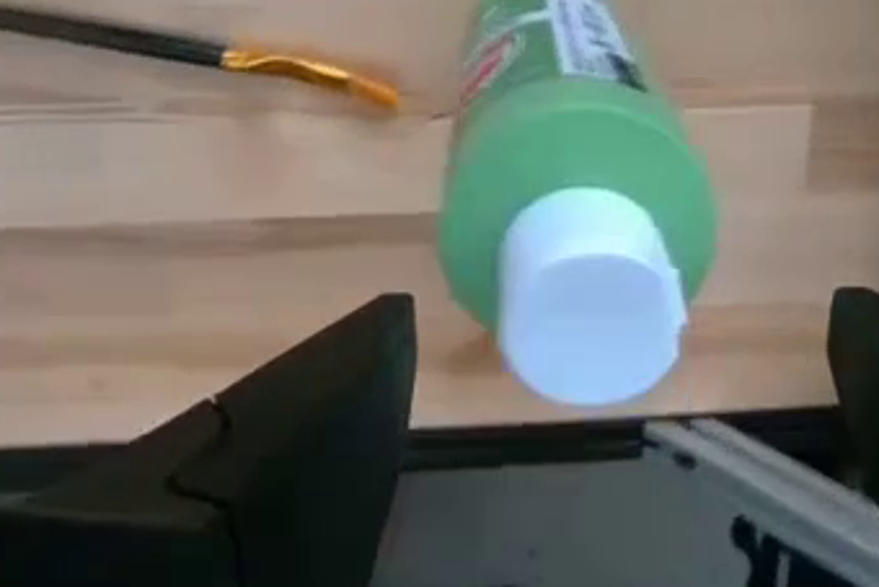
<question>Moving the orange-ferruled brush @ (298, 65) the least distance sideways to touch a side border, which border, right or left, would it touch?
A. right
B. left</question>
<answer>B</answer>
<question>Suppose the green bottle @ (557, 153) slid a tiny bit right within the picture. Would its on-screen distance from the orange-ferruled brush @ (298, 65) grow?
A. no
B. yes</question>
<answer>B</answer>
<question>If a sensor reports each object's distance from the lens in meters, which reading would be higher, the white cap @ (590, 303) or the orange-ferruled brush @ (298, 65)?
A. the orange-ferruled brush
B. the white cap</question>
<answer>A</answer>
<question>If the white cap @ (590, 303) were pushed directly toward the centre of the photo, which way would it move in the image, right or left?
A. left
B. right</question>
<answer>A</answer>
<question>Applying a synthetic depth-of-field filter focused right near the lens, which would lose more detail, the white cap @ (590, 303) or the orange-ferruled brush @ (298, 65)?
A. the orange-ferruled brush
B. the white cap</question>
<answer>A</answer>
